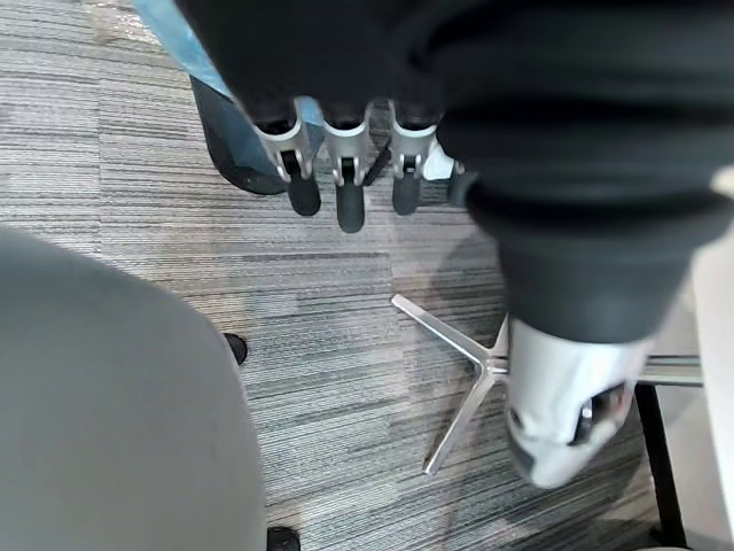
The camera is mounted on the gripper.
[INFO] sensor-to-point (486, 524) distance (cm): 68.0
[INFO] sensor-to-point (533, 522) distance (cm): 71.9
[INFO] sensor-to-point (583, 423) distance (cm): 7.1
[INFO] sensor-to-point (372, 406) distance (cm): 63.7
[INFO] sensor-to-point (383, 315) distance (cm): 67.9
